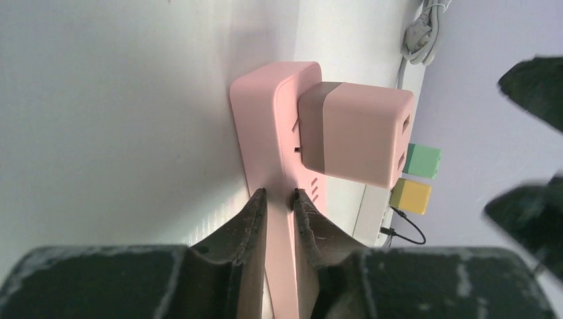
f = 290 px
Question: For an observer opposite the camera and looking at it, does the pink plug adapter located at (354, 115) appear to the left of the pink power strip?
Answer: Yes.

Question: Suppose the pink power strip is centered in the frame; which way should the camera turn to center the pink plug adapter instead, right or left?
Answer: Right.

